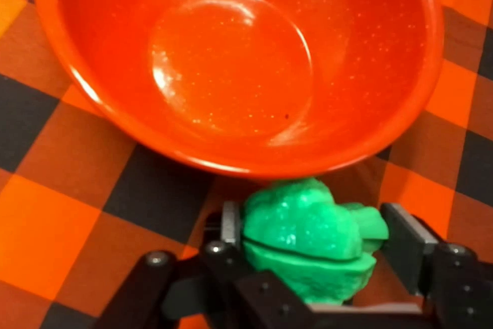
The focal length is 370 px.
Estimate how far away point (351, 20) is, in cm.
19.2
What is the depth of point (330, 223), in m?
0.132
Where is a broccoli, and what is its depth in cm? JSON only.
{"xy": [305, 217], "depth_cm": 13.5}
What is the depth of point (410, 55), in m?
0.161
